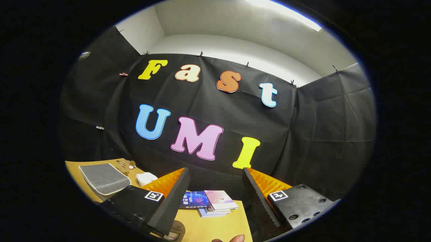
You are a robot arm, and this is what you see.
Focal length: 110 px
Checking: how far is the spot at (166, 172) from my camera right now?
About 78.2 cm from the camera.
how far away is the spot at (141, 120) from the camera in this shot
The depth is 83.1 cm.
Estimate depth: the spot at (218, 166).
Close to 81.4 cm.
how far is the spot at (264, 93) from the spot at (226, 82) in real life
The distance is about 36.7 cm.
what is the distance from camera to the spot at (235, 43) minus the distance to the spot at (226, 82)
Estimated 17.1 cm.
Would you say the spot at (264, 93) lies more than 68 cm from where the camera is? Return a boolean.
True
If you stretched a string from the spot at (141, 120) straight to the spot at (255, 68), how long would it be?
Roughly 123.8 cm.
